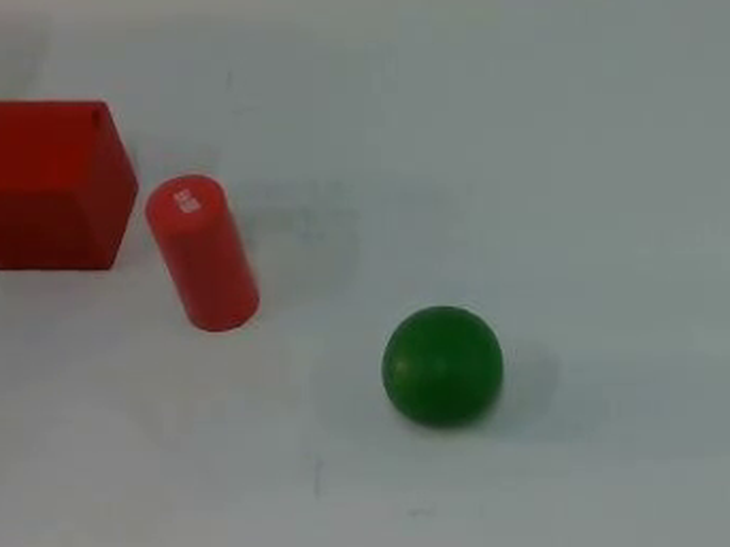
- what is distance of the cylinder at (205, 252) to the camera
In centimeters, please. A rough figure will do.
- 47 cm.
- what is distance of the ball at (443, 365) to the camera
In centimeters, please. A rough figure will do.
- 45 cm.
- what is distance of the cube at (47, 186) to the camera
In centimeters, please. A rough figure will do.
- 49 cm.
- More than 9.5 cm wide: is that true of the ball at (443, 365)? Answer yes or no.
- No.
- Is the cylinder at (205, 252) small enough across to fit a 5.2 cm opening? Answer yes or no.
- Yes.
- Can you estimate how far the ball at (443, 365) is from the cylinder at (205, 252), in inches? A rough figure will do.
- 4 in.
